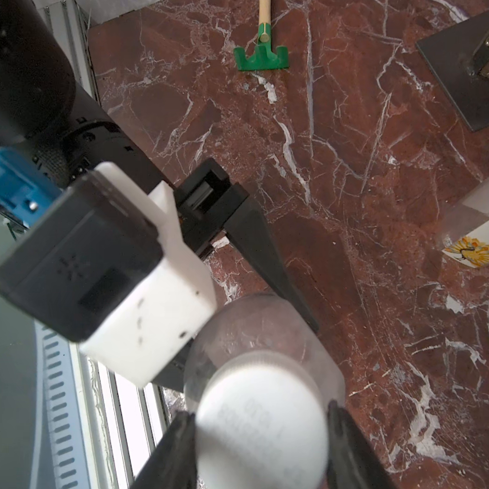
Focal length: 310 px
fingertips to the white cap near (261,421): 0.8 centimetres
